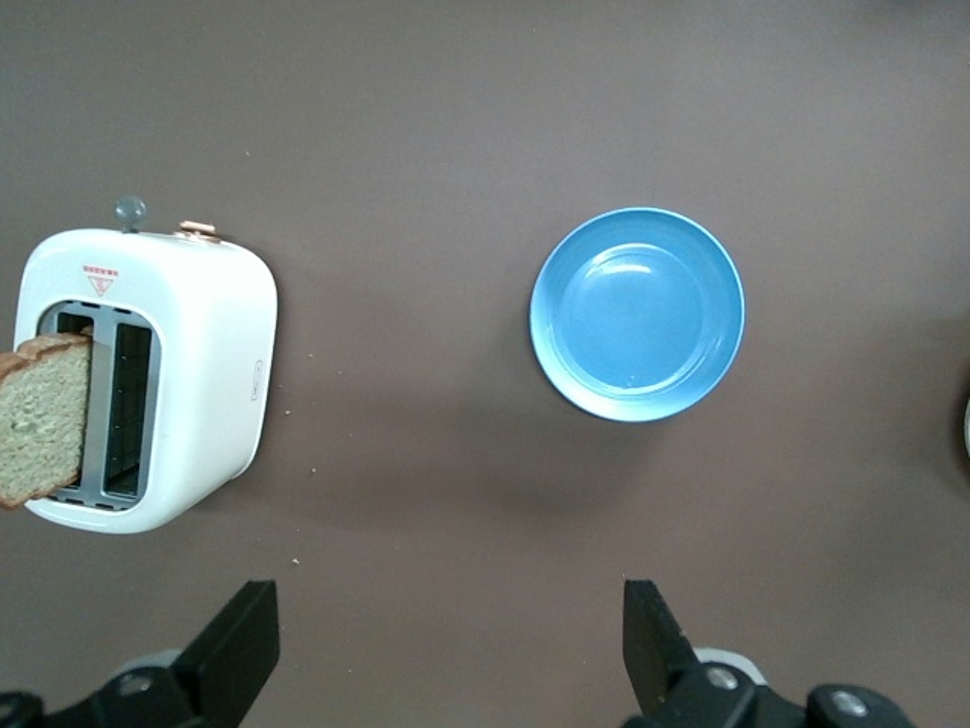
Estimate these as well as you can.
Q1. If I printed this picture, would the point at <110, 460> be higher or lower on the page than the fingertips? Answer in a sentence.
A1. In the picture, the point at <110, 460> appears higher than the fingertips.

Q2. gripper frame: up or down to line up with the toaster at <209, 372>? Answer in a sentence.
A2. In the gripper frame, the vertical direction toward the toaster at <209, 372> is up.

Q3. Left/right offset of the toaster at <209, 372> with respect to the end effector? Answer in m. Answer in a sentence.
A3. Compared with the fingertips, the toaster at <209, 372> sits off to the side by 0.202 meters left.

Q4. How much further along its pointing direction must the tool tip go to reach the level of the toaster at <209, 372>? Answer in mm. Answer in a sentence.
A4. In the gripper's forward direction, the gap from the tips to the toaster at <209, 372> measures 281 millimeters.

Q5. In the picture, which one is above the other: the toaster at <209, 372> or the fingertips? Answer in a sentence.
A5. The toaster at <209, 372> appears above the fingertips in the picture.

